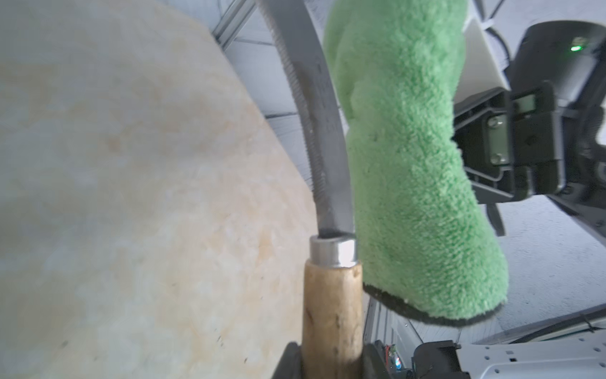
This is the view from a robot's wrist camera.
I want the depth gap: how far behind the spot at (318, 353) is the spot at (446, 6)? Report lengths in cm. The spot at (446, 6) sits 3.2 cm further back.
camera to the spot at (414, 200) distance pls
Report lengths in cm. It's 9.1 cm away.
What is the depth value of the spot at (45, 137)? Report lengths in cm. It's about 23.0 cm away.
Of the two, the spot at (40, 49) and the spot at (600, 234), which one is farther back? The spot at (40, 49), by depth.
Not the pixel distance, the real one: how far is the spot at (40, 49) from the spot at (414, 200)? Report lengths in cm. Somewhere around 37.2 cm.
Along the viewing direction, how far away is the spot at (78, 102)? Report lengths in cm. It's 27.0 cm away.
